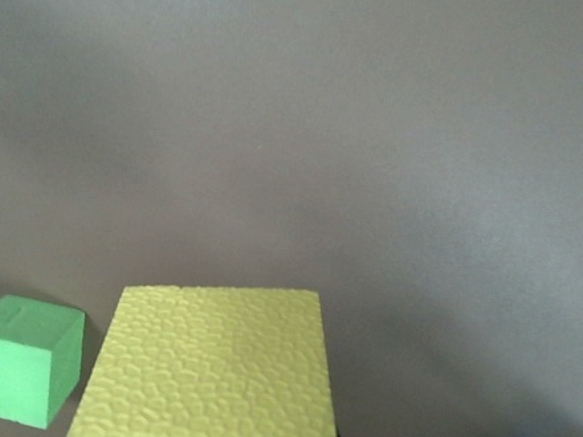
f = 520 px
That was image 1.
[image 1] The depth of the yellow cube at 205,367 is 13 cm.
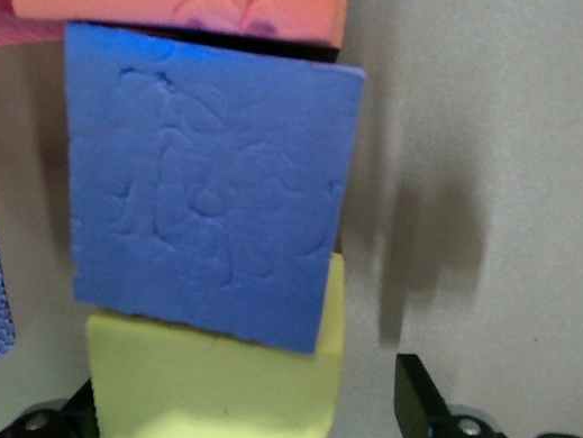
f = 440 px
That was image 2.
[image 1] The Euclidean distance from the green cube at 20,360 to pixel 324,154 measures 24 cm.
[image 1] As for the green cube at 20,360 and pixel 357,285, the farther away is pixel 357,285.
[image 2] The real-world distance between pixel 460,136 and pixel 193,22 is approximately 9 cm.
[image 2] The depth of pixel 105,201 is 9 cm.
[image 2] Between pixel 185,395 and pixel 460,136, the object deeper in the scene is pixel 460,136.
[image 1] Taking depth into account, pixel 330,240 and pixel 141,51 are 17 cm apart.
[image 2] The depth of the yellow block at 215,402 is 11 cm.
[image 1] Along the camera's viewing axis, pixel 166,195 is 34 cm out.
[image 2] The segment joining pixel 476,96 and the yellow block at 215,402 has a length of 11 cm.
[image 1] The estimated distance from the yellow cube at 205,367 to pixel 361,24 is 26 cm.
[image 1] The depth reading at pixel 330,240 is 36 cm.
